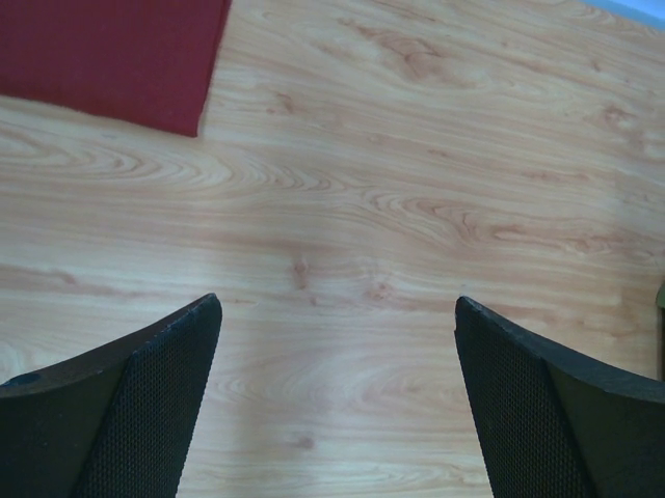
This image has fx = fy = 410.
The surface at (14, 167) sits 14in from the camera.
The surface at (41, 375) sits 3in from the camera.
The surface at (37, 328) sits 14in from the camera.
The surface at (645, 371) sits 21in from the camera.
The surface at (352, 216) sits 17in from the camera.
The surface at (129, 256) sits 15in from the camera.
